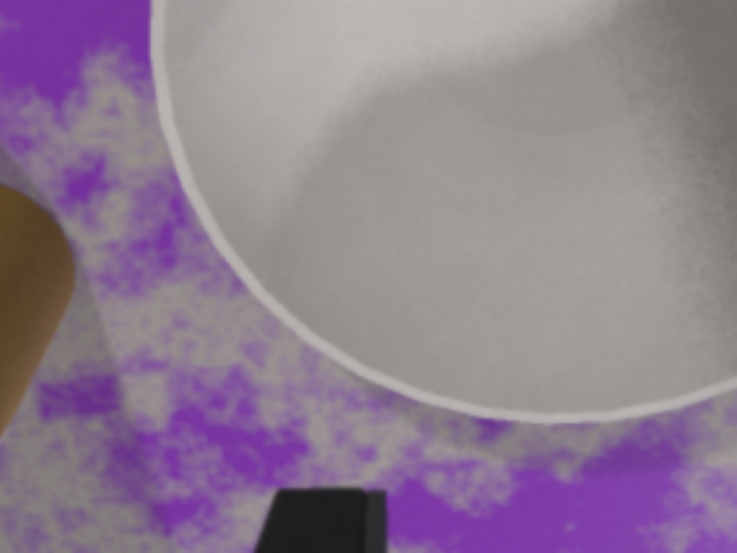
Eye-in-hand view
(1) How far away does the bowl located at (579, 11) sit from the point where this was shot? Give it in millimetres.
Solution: 345 mm
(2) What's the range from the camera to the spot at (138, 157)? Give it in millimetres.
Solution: 373 mm
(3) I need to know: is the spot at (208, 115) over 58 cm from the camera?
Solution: nope
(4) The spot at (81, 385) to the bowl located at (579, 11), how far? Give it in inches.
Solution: 7.2 in
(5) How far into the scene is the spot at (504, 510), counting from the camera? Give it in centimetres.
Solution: 42.2 cm
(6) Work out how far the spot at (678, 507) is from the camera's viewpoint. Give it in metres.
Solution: 0.419 m
